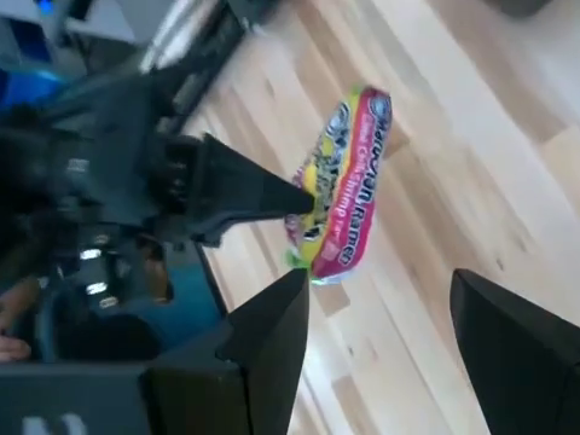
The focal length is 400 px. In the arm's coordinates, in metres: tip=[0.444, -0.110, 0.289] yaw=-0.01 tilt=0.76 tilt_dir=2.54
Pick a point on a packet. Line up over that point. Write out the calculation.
Packet: at (336, 175)
Where the gripper would land: (568, 250)
Offset right in the picture ~ -0.103 m
Offset up in the picture ~ 0.052 m
Picture right, in the arm's axes = (cos(yaw), sin(yaw)) = (cos(-0.01), sin(-0.01)) = (1.000, -0.010)
Picture up, in the arm's axes = (-sin(yaw), cos(yaw)) = (0.010, 1.000)
Move = offset right * picture right + offset up * picture up = -0.103 * (1.000, -0.010) + 0.052 * (0.010, 1.000) = (-0.102, 0.053) m
New position = tip + move = (0.444, -0.110) + (-0.102, 0.053) = (0.342, -0.057) m
Length of the move = sqrt((-0.102)**2 + 0.053**2) = 0.115 m
Lined up already (within 0.02 m)? 0.115 >= 0.02, so no
